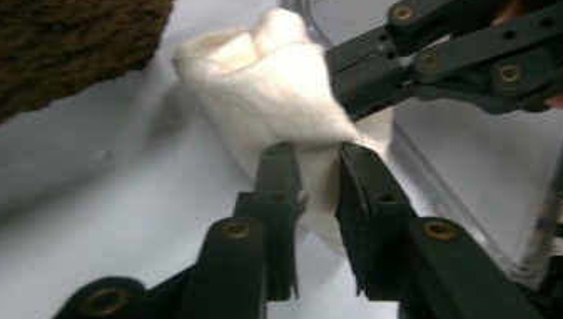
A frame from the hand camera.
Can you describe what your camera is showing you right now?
My black gripper fingers are at a bunched white cloth over a pale surface, and another black jointed gripper reaches in from the upper right. A fuzzy brown item sits in the upper left corner. A clear, shiny edge that looks like part of a plastic container runs along the right side.

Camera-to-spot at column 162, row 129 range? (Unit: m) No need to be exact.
approx. 0.13 m

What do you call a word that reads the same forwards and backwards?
A palindrome

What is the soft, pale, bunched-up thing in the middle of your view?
It is a white cloth.

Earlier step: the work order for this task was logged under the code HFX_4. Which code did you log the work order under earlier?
The work order was logged under HFX_4.

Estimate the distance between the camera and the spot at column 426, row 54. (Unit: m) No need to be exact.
approx. 0.11 m

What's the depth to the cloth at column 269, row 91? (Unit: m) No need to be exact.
approx. 0.08 m

